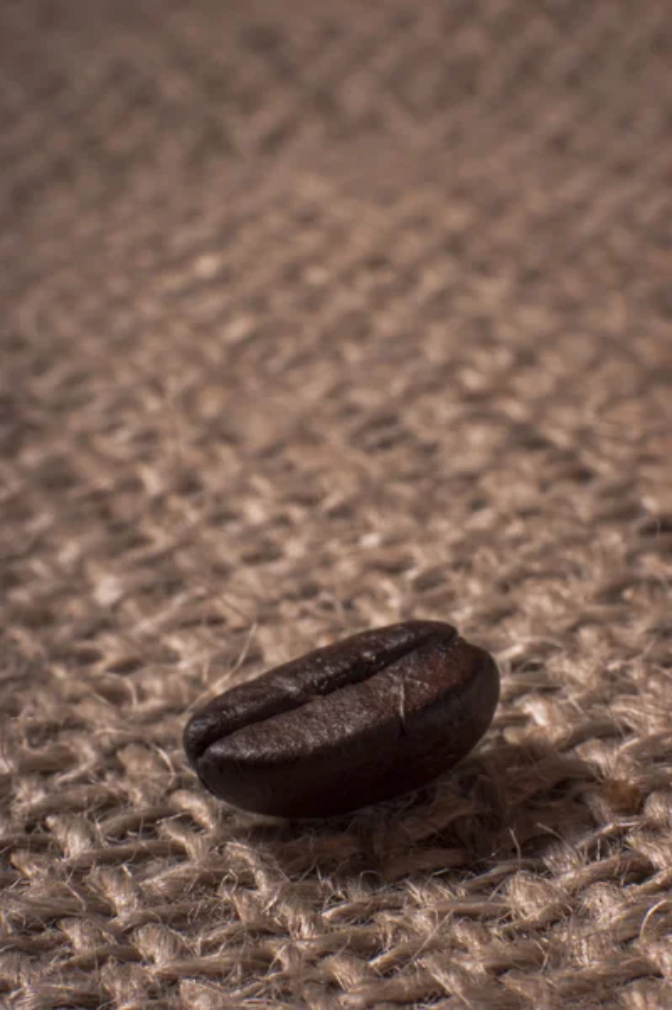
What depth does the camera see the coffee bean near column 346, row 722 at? 6.3 cm.
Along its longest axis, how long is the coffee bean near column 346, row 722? 1.1 cm.
